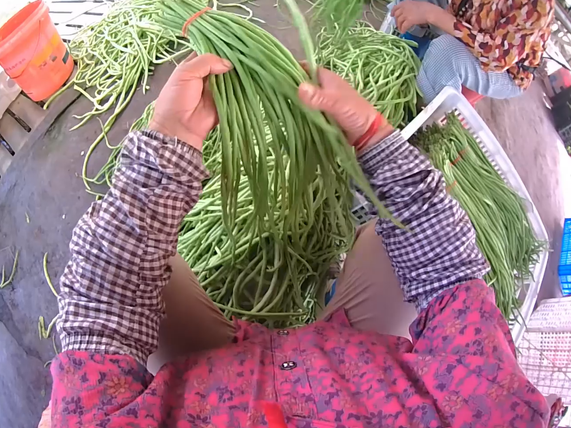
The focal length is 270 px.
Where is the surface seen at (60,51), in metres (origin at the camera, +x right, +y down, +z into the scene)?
(-0.890, -0.637, 0.656)

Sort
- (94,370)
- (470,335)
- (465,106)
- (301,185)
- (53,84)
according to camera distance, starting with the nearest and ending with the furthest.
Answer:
(94,370) < (470,335) < (301,185) < (465,106) < (53,84)

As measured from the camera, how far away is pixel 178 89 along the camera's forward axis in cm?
21.4

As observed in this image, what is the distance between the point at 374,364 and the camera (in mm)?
223

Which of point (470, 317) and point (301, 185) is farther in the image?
point (301, 185)

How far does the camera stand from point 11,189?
0.61 meters

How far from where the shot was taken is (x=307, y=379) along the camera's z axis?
0.20m

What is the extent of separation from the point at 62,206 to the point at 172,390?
707 millimetres

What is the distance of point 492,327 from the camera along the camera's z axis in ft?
0.60

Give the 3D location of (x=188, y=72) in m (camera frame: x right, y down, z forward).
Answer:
(-0.087, -0.128, 0.212)

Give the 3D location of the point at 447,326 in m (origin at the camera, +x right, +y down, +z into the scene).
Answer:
(0.155, 0.109, 0.211)

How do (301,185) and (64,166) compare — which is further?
(64,166)

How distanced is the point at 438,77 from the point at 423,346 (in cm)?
65.4

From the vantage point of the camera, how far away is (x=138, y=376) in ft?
0.54

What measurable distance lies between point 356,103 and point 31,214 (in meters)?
0.95

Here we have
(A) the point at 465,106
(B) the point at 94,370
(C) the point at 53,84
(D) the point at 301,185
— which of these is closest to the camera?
(B) the point at 94,370

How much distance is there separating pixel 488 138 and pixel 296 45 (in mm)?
784

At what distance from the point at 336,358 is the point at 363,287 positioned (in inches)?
6.23

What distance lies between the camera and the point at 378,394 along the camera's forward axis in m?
0.18

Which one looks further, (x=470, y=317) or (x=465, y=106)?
(x=465, y=106)

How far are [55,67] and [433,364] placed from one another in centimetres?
131.1

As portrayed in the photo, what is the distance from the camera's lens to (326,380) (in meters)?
0.20

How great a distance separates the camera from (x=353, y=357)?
241 millimetres
